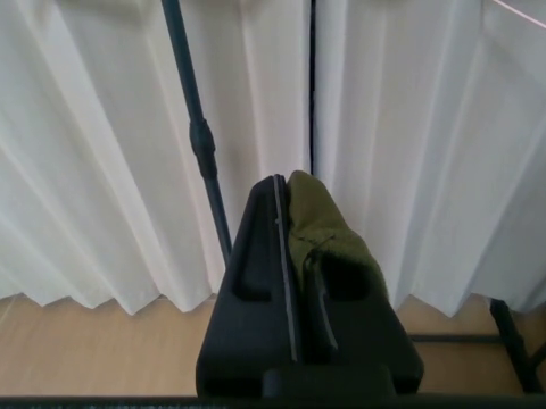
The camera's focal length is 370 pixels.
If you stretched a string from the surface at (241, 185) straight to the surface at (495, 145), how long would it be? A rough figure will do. 53 cm.
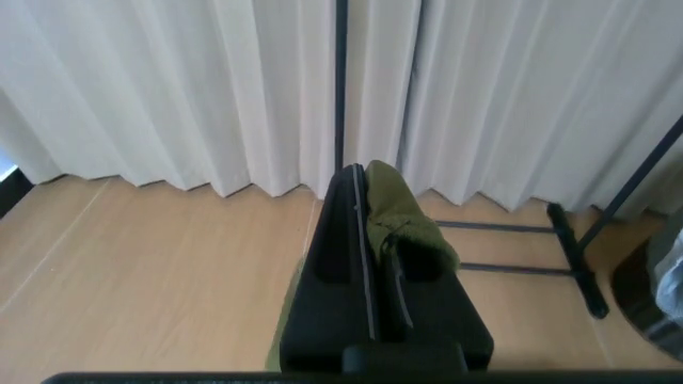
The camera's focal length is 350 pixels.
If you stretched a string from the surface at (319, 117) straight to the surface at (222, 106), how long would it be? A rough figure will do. 30 cm.
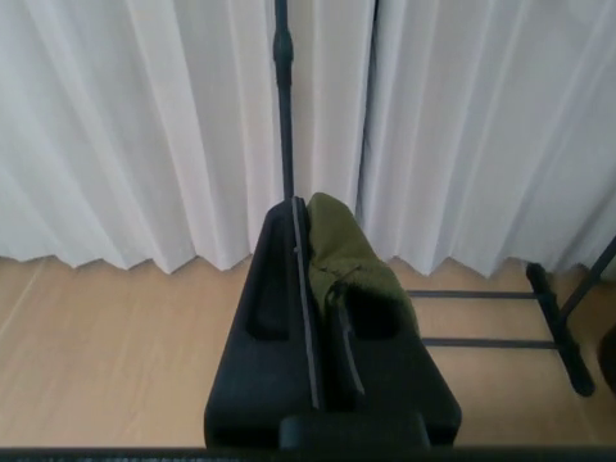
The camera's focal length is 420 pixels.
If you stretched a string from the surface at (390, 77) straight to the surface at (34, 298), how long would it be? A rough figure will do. 133 cm.
